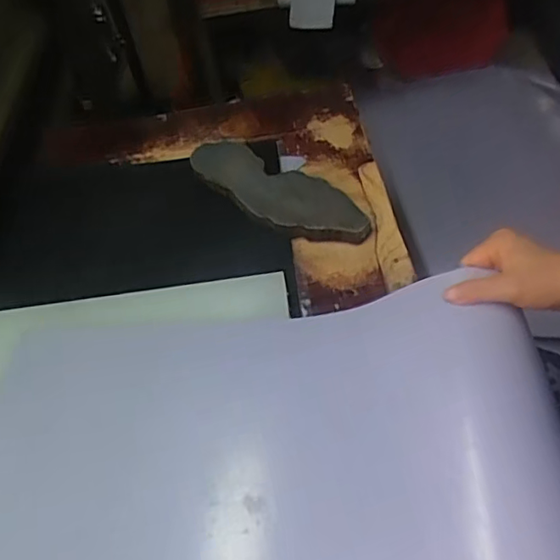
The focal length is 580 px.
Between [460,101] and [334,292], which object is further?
[460,101]

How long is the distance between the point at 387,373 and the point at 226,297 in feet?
0.641

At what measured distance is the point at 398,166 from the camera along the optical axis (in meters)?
1.602

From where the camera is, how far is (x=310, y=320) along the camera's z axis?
57.7cm

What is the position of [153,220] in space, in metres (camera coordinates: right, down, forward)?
(-0.171, -0.081, 0.774)

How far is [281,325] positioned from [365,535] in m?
0.210

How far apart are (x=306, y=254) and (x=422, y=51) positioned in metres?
1.165

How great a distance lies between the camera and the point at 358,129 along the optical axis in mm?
845

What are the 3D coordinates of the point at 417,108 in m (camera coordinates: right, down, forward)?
(0.368, -0.459, 1.543)

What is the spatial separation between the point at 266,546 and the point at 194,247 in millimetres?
396

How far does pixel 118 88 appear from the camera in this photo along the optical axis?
4.456 ft

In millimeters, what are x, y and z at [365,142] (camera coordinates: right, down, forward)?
(120, -193, 812)

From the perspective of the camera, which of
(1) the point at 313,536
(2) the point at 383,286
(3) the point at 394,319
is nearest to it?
(1) the point at 313,536

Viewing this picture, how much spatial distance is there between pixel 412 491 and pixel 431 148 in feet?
4.209

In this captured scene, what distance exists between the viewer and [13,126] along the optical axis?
803mm

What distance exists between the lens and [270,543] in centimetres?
45.3

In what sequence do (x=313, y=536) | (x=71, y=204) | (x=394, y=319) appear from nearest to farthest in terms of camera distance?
(x=313, y=536) → (x=394, y=319) → (x=71, y=204)

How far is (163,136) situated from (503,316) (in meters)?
0.593

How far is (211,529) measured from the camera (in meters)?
0.459

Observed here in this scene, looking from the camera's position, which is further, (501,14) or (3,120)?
(501,14)

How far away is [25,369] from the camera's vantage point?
0.568 m

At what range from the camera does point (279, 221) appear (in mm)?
711

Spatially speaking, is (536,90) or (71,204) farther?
(536,90)
